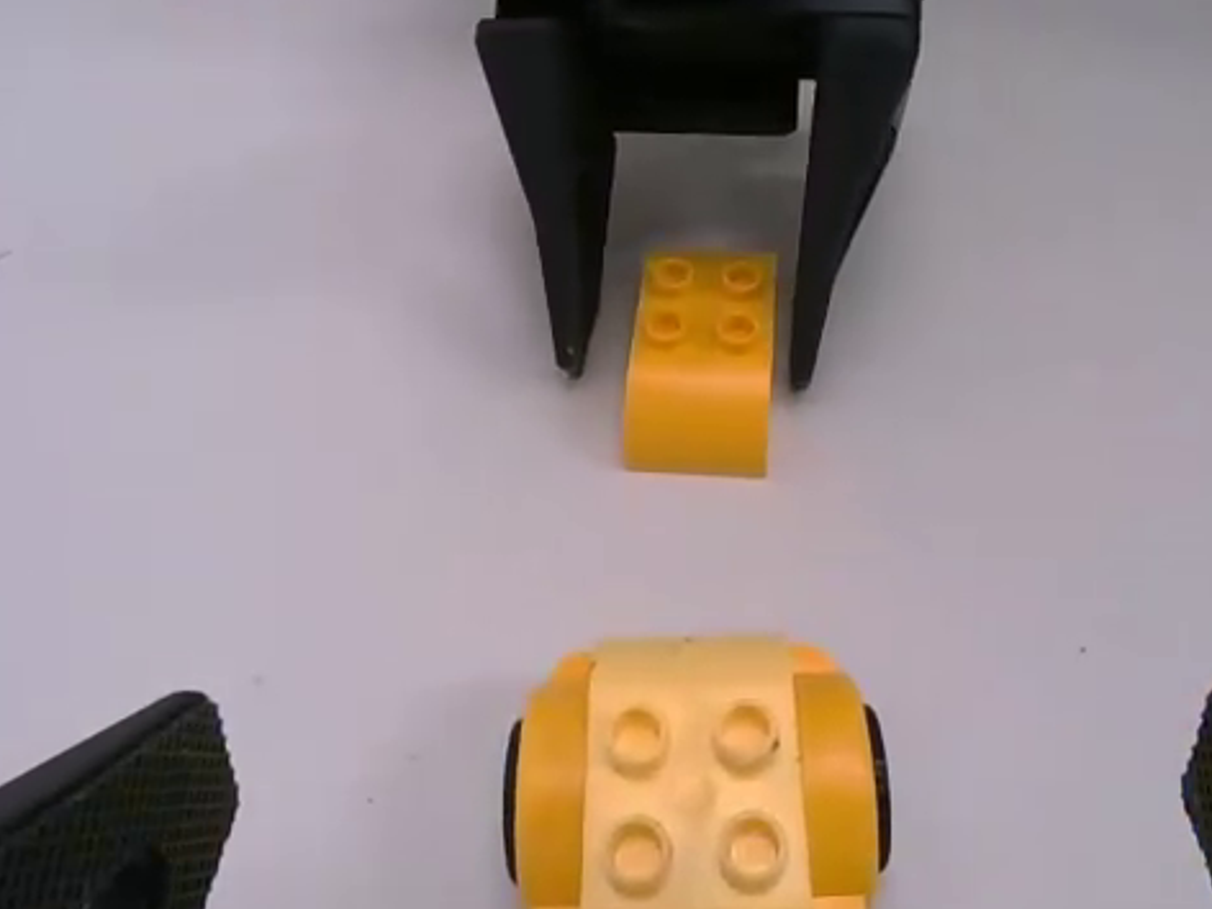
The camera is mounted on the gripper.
the yellow car is the destination; in depth from the camera, the yellow studded block at column 704, row 324 goes closer
Sliding the yellow car over to the yellow studded block at column 704, row 324 would move it in the image in this vertical direction: up.
